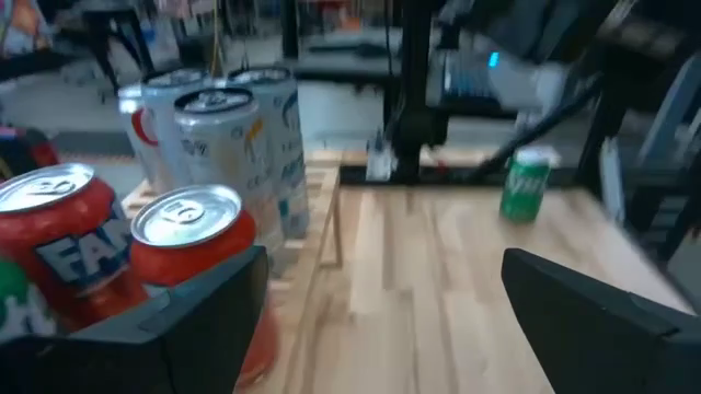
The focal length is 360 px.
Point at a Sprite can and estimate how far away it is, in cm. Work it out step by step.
Pixel: (529, 170)
Edges: (516, 221), (535, 147)
Size in the image = sqrt((535 - 516)^2 + (221 - 147)^2) = 76 px
Real size: about 12.8 cm
Depth = focal length * real size / size in the image = 360 * 12.8 / 76 = 60.6 cm
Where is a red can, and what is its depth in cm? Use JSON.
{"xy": [64, 224], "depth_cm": 20.0}
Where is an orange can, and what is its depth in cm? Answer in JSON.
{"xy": [193, 229], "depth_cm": 17.3}
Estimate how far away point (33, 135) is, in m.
2.200
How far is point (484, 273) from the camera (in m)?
0.535
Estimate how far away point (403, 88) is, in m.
0.632
